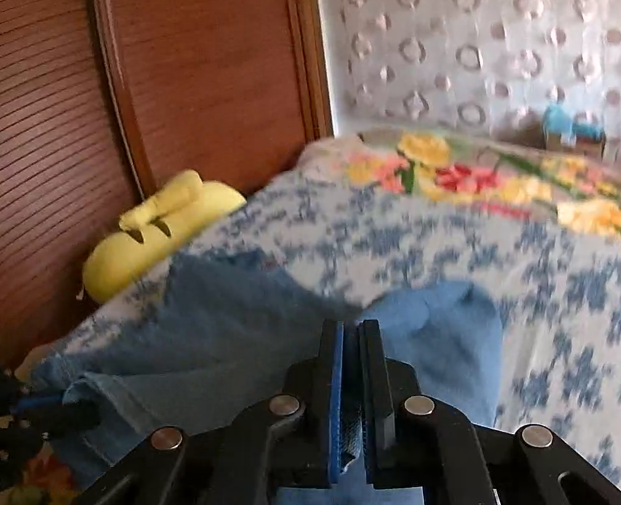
the surface at (332, 66) depth (from camera) (m): 2.20
line length the surface at (402, 5) to the surface at (160, 125) (m): 1.60
the surface at (160, 125) distance from viewpoint (m): 0.82
est. distance the surface at (200, 44) to the surface at (301, 152) (m): 0.53
true distance the surface at (334, 47) to the surface at (585, 114) (m): 1.49
distant one of the surface at (301, 152), the surface at (200, 44): surface at (301, 152)
measured depth of the surface at (585, 114) (m): 1.54
